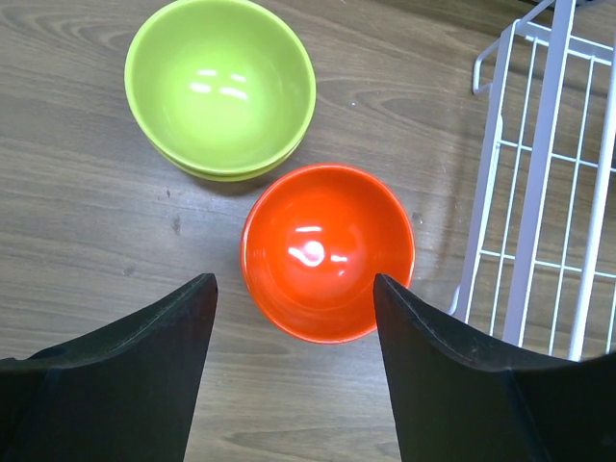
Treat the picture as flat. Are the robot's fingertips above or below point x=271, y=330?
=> The robot's fingertips appear above point x=271, y=330 in the picture.
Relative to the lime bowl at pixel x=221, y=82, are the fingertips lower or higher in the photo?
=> The fingertips are lower in the photo.
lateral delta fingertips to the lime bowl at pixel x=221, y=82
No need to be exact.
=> Probably 54 mm to the left.
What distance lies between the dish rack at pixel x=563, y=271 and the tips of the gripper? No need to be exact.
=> That's about 304 mm.
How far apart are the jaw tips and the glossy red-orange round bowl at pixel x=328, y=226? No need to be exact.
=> Distance is 126 mm.
